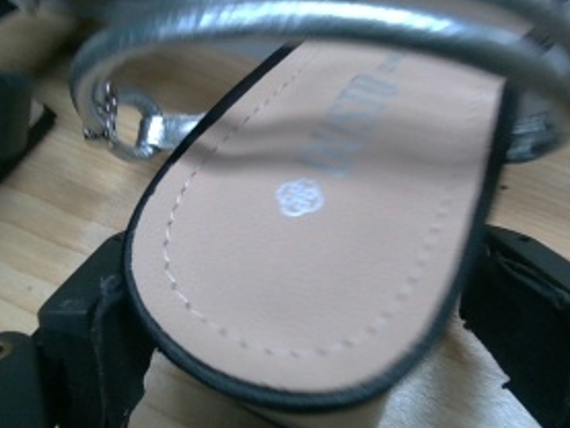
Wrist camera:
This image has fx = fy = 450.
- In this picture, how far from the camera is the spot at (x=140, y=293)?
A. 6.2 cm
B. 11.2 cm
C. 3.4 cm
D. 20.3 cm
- A
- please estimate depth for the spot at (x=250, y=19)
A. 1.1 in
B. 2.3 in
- B
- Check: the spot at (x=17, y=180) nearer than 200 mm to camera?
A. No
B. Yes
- B
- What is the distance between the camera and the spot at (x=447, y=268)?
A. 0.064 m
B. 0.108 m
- A
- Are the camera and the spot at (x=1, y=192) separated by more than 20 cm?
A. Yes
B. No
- B
